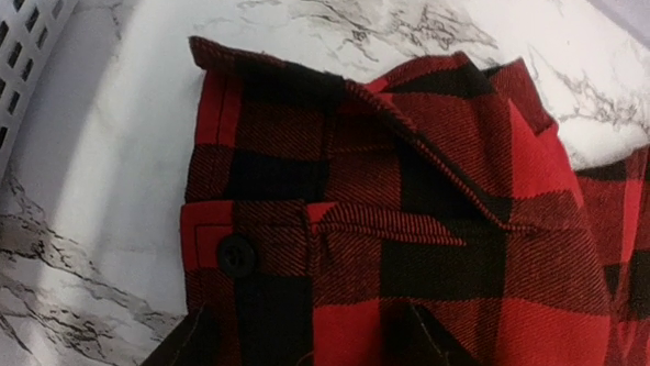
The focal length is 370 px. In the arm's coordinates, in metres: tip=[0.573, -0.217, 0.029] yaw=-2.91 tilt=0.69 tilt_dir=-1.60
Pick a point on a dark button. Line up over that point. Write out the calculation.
Dark button: at (236, 253)
Going straight down, the gripper lands at: (309, 326)
Error right in the image ≈ -0.019 m
Error up in the image ≈ 0.021 m
Image right, in the arm's axes = (cos(yaw), sin(yaw)) = (cos(-2.91), sin(-2.91)) = (-0.973, -0.230)
Image up, in the arm's axes = (-sin(yaw), cos(yaw)) = (0.230, -0.973)
Move = error right × image right + error up × image up = -0.019 × (-0.973, -0.230) + 0.021 × (0.230, -0.973) = (0.023, -0.016) m
New position = tip + move = (0.573, -0.217) + (0.023, -0.016) = (0.596, -0.233) m
Distance to move = √(0.023² + (-0.016)²) = 0.028 m
Lined up before the move (within 0.02 m)? 0.028 ≥ 0.02, so no
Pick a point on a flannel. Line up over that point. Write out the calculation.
Flannel: at (419, 186)
Going straight down, the gripper lands at: (309, 326)
Error right in the image ≈ 0.031 m
Error up in the image ≈ 0.038 m
Image right, in the arm's axes = (cos(yaw), sin(yaw)) = (cos(-2.91), sin(-2.91)) = (-0.973, -0.230)
Image up, in the arm's axes = (-sin(yaw), cos(yaw)) = (0.230, -0.973)
Move = error right × image right + error up × image up = 0.031 × (-0.973, -0.230) + 0.038 × (0.230, -0.973) = (-0.021, -0.044) m
New position = tip + move = (0.573, -0.217) + (-0.021, -0.044) = (0.552, -0.261) m
Distance to move = √((-0.021)² + (-0.044)²) = 0.049 m
Lined up before the move (within 0.02 m)? 0.049 ≥ 0.02, so no
